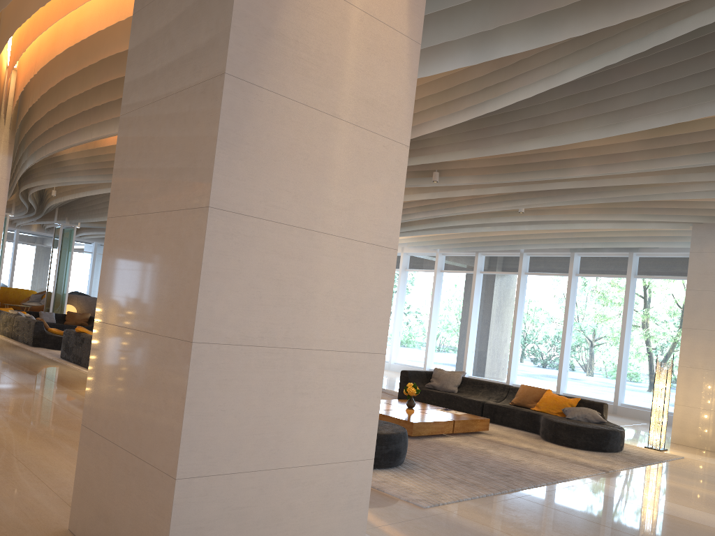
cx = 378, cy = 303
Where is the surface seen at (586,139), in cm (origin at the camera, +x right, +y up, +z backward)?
(211, 167, -631)

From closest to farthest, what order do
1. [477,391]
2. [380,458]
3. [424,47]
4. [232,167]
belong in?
[232,167] < [424,47] < [380,458] < [477,391]

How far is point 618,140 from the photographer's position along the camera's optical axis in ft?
23.0

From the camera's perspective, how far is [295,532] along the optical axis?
10.8 feet

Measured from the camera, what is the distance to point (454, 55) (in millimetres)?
4950

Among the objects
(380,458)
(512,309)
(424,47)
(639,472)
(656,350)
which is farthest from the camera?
(512,309)

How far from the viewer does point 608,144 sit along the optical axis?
7218 mm

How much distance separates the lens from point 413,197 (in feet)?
34.0

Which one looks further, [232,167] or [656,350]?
[656,350]

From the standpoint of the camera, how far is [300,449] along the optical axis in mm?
3286

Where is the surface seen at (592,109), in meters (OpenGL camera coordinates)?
(2.09, 1.90, -6.05)

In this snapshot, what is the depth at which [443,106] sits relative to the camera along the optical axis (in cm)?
632

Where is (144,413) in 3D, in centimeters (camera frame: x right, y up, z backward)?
(-117, -55, -310)

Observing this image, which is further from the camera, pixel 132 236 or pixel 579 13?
pixel 579 13

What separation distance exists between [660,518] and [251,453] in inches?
160

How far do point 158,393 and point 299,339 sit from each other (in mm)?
739

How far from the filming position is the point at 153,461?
2.98 m

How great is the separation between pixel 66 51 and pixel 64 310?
15295 millimetres

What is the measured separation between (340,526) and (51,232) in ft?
89.0

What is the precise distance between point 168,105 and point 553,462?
19.3 feet

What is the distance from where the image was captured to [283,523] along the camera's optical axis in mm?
3235

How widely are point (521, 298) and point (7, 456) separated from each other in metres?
12.3
